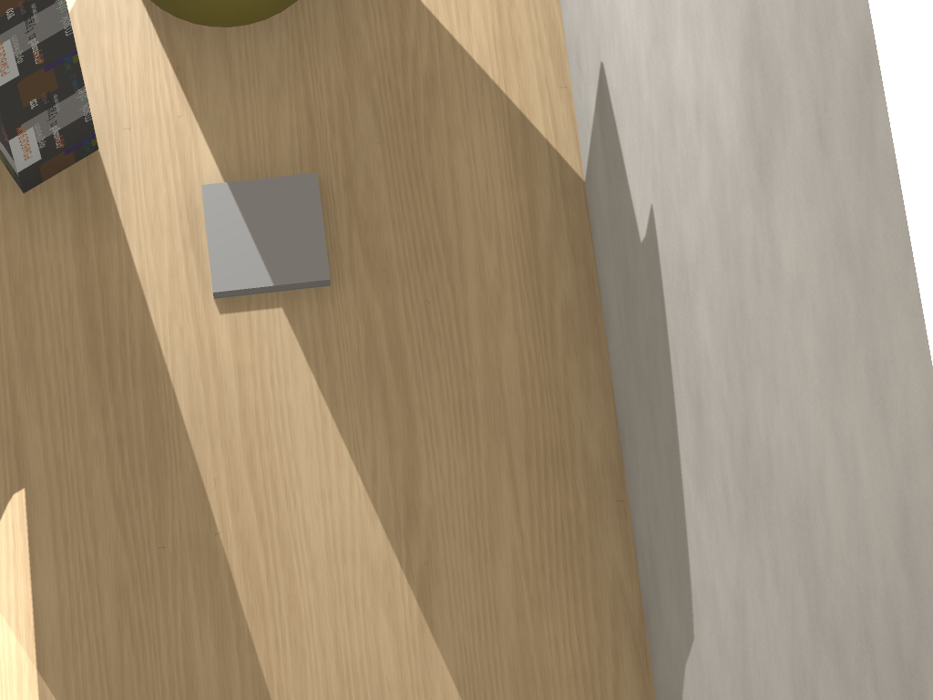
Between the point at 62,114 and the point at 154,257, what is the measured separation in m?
0.072

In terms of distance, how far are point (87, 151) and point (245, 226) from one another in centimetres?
7.3

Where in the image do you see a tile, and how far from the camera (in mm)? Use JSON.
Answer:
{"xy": [265, 235], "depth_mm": 1264}

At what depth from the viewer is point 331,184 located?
50.39 inches

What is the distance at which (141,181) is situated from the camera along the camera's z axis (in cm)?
127.9

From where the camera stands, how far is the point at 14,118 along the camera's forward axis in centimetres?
121.4

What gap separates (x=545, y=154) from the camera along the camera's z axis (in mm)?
1286

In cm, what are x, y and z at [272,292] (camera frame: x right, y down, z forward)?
(-7.8, -2.3, 126.3)

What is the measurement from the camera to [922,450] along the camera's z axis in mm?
644

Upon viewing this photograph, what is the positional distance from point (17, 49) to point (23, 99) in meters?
0.040

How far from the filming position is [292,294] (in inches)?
49.71

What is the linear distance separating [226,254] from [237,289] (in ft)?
0.052

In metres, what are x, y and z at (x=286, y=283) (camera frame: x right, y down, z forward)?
(-0.072, -0.026, 1.257)

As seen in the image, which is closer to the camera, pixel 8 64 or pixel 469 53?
pixel 8 64

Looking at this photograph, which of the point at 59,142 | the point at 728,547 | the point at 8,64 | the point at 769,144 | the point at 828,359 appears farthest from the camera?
the point at 59,142

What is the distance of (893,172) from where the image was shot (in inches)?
25.43

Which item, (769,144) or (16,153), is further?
(16,153)

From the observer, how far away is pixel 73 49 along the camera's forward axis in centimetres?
119.5
